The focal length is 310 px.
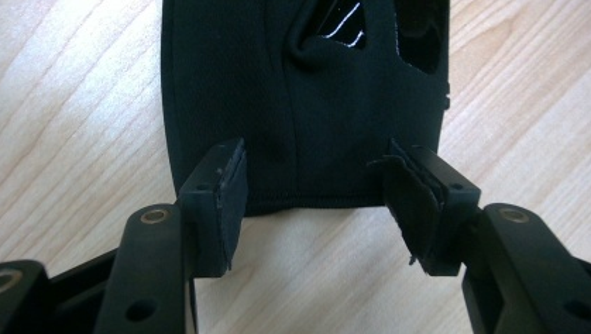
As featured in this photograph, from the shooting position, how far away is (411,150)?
0.305ft

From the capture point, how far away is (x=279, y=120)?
97 millimetres

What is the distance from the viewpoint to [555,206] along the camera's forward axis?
0.129m

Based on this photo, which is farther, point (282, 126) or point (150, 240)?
point (282, 126)

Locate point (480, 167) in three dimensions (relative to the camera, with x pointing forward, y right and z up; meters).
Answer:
(0.124, 0.075, 0.000)

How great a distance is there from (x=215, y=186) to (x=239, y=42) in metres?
0.048

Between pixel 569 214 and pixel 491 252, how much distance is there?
0.101 meters

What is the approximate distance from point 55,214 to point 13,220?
12 mm

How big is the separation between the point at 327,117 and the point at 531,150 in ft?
0.306

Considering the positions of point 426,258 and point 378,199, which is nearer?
point 426,258

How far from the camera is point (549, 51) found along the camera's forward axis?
12.9cm

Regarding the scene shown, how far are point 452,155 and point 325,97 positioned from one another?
0.061m

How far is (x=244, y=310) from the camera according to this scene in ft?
0.363

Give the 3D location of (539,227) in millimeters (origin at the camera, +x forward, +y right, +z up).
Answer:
(66, 53, -13)

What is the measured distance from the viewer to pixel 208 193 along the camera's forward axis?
0.228 ft

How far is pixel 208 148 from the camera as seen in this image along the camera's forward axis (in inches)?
3.77

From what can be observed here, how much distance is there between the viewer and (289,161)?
3.89 inches

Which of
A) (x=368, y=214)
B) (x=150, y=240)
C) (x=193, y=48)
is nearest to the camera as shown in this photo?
(x=150, y=240)

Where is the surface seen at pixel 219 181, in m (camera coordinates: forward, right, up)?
(0.074, -0.018, -0.003)

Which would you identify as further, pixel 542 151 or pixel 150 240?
pixel 542 151

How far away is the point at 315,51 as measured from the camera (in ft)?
0.317

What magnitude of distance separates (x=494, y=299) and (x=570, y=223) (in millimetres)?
99

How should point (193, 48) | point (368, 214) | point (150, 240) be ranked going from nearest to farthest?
point (150, 240)
point (193, 48)
point (368, 214)
